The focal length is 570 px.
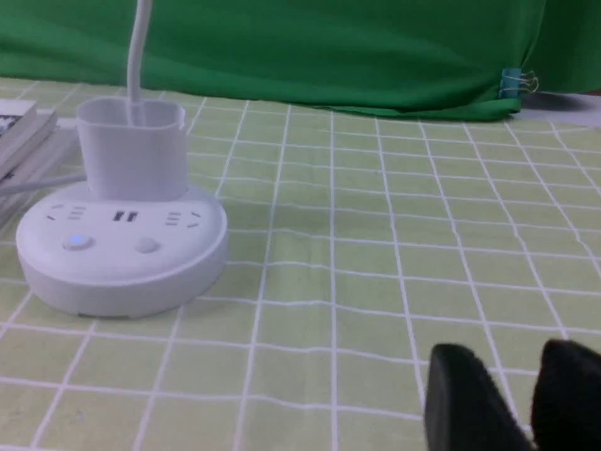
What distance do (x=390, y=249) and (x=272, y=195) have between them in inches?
4.52

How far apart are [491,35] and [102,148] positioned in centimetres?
43.3

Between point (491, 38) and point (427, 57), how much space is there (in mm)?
68

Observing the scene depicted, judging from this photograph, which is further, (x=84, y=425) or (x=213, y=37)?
(x=213, y=37)

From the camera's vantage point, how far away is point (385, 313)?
0.364 metres

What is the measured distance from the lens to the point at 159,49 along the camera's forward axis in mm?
629

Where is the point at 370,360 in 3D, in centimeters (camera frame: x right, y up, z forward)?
(4.1, -7.8, 32.8)

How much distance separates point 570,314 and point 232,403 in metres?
0.231

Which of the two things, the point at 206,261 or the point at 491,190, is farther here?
the point at 491,190

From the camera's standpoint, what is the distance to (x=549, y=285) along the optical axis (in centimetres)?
40.1

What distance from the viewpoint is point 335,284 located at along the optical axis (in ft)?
1.261

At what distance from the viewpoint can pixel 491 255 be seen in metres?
0.427

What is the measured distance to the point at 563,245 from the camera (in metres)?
0.446

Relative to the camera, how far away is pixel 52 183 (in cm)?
45.4

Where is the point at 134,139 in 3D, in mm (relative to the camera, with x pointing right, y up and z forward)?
(-107, 55, 367)

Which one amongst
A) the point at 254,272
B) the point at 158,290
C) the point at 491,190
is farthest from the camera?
the point at 491,190

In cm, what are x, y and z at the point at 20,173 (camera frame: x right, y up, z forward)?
(-22.7, 4.2, 46.3)

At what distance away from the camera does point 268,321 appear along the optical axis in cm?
34.9

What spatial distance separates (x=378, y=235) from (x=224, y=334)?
0.158m

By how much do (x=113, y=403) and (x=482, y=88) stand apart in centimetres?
51.7

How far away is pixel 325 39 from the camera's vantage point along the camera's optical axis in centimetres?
61.1

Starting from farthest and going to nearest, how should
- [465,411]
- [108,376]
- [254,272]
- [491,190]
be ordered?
[491,190], [254,272], [108,376], [465,411]

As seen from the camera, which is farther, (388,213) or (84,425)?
(388,213)
